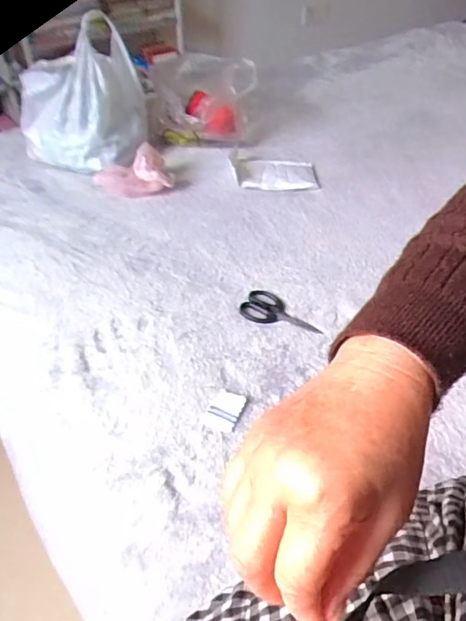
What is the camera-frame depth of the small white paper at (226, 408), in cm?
54.7
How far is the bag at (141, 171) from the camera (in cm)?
88.7
